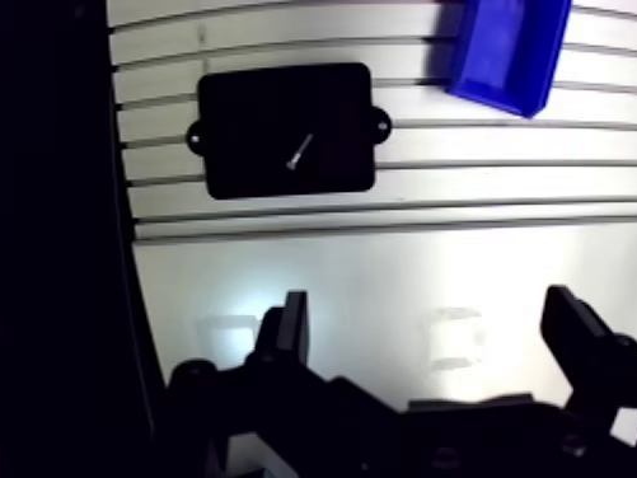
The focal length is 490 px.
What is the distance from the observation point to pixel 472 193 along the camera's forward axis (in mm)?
580

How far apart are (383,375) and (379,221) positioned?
0.218m

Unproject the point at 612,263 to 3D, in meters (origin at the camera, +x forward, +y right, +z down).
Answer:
(0.589, 0.407, 0.034)

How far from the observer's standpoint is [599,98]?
20.83 inches

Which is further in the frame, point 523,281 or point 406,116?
point 523,281

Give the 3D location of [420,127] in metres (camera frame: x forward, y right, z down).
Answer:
(0.559, 0.120, -0.132)

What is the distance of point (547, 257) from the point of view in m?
0.590

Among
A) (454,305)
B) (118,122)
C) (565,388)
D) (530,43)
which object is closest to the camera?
(530,43)

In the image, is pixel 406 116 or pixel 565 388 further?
pixel 565 388

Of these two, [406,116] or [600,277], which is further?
[600,277]

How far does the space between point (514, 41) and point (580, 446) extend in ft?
1.809

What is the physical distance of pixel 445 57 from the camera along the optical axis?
52.9cm

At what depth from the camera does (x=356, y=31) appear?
0.524 meters

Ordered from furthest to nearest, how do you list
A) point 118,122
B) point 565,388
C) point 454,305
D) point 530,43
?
point 565,388 → point 454,305 → point 118,122 → point 530,43

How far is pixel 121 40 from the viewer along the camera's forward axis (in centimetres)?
53.4

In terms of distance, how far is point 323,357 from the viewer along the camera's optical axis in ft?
2.117

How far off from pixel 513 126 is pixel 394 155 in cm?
15.2

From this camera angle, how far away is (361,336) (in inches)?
25.04

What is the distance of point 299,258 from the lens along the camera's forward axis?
606mm

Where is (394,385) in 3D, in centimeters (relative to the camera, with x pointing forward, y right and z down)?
(65.9, 10.6, 20.7)

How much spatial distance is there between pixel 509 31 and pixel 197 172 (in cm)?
41.7

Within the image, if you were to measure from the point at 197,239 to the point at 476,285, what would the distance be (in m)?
0.362

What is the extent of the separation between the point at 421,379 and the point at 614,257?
32.4 centimetres
